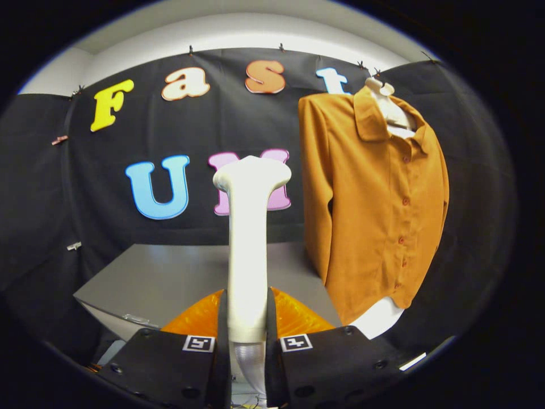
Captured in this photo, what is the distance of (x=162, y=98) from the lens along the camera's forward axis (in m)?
0.609

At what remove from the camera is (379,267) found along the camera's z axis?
348 millimetres

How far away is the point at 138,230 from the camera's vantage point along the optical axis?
2.369ft

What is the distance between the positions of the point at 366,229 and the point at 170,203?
30.15 inches

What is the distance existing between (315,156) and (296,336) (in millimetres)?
300

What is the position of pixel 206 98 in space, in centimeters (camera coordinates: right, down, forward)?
(-27.4, -55.4, 67.2)

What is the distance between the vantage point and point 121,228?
690 mm

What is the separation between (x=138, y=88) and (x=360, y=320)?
1.321m

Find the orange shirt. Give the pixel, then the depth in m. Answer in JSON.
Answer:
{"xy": [373, 199], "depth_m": 0.320}

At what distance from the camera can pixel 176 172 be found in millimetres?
721

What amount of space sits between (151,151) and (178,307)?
738 millimetres

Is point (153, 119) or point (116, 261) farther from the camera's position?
point (153, 119)

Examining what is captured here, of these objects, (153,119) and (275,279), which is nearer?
(275,279)

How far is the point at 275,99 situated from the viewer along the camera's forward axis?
0.743 meters

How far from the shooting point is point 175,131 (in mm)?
675

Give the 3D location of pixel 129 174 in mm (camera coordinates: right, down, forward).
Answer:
(-643, -167, 654)

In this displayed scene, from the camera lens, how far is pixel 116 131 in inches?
22.70

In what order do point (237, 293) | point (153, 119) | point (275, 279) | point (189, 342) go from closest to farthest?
1. point (189, 342)
2. point (237, 293)
3. point (275, 279)
4. point (153, 119)
